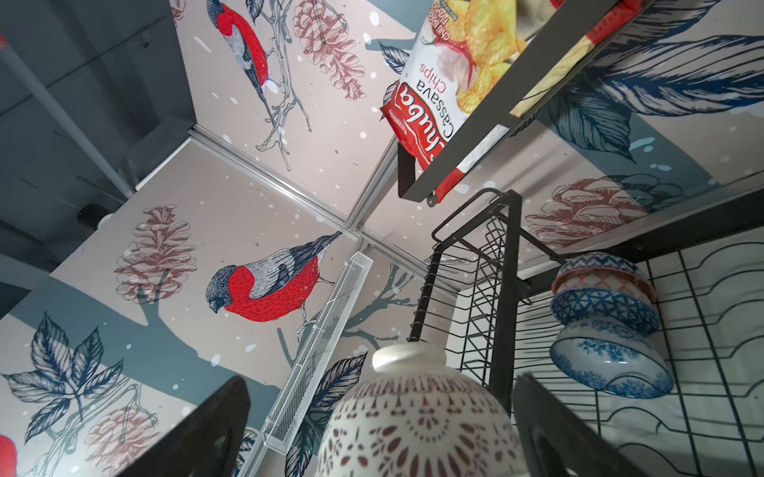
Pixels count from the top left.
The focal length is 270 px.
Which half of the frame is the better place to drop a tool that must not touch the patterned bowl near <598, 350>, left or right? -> left
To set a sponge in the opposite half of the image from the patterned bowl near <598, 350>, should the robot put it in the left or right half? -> left
